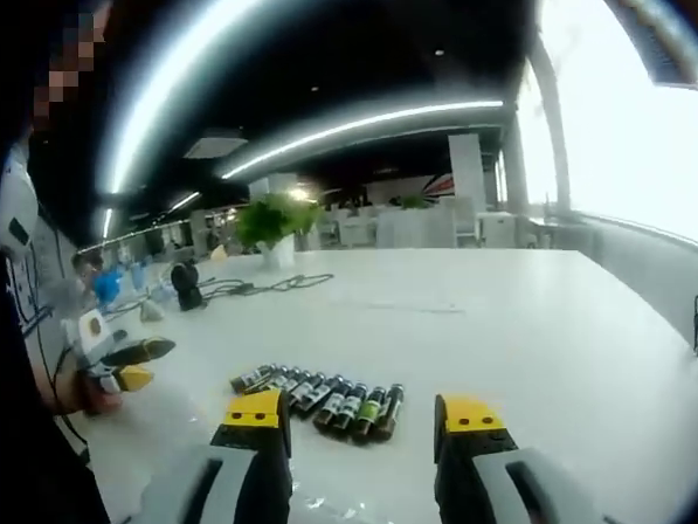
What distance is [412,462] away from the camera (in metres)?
0.15

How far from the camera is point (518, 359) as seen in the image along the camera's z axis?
24.0 centimetres

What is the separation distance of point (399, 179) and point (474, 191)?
159.1 cm

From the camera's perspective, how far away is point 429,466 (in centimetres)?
14.0

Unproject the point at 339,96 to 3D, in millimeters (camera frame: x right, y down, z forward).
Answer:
(-181, -2354, 2944)

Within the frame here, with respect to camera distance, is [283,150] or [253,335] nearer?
[253,335]

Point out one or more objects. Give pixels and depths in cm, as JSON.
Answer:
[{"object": "worktop", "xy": [544, 351], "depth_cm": 23.7}]

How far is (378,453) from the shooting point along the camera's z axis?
0.540 feet

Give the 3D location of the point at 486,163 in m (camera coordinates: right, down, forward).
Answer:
(2.869, -2.157, 4.361)

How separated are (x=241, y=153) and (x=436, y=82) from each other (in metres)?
3.64

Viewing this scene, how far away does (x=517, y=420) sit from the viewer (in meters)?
0.15

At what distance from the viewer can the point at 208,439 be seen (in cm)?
18.1

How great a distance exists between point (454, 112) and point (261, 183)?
4.31 meters

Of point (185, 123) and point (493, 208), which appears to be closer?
point (185, 123)

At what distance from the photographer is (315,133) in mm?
3975

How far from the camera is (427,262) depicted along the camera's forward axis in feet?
2.54

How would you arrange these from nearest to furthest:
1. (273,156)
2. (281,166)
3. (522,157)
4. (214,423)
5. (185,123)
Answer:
1. (214,423)
2. (185,123)
3. (522,157)
4. (273,156)
5. (281,166)

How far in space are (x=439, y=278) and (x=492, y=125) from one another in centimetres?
464.2
